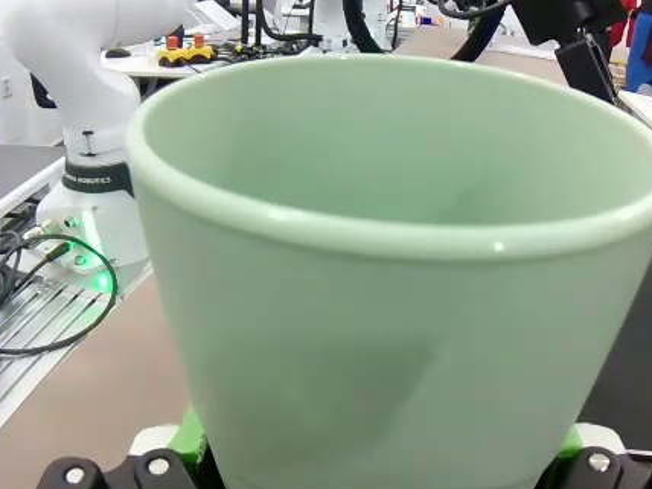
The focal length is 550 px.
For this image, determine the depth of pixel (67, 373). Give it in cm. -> About 37.0 cm
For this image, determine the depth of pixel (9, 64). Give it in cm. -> About 262.2 cm
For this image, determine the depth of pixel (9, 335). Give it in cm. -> About 60.3 cm
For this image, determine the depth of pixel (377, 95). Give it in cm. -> About 11.7 cm
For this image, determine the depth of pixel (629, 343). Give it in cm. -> About 40.8 cm
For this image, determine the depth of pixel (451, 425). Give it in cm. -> About 6.8 cm
